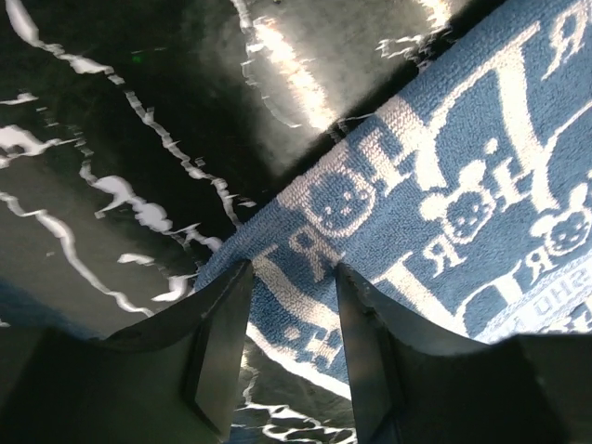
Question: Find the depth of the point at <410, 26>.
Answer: Approximately 0.122 m.

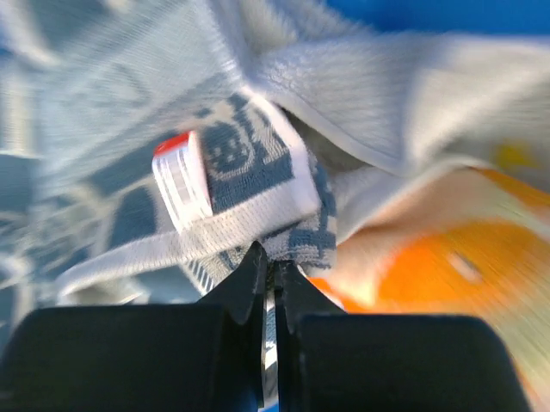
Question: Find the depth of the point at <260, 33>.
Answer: Approximately 0.146 m.

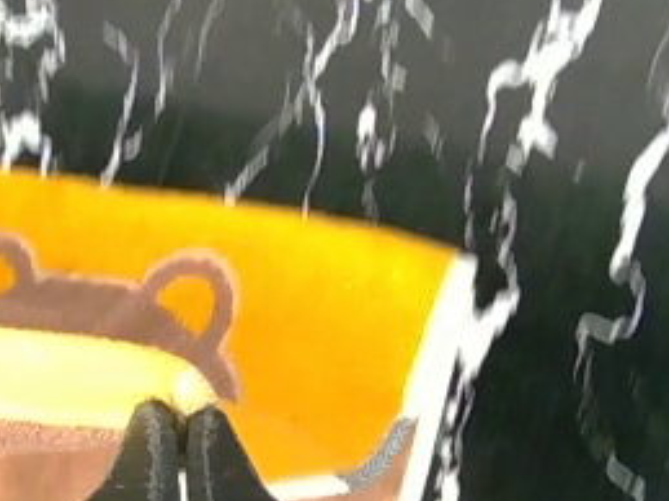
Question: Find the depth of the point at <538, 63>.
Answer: Approximately 0.359 m.

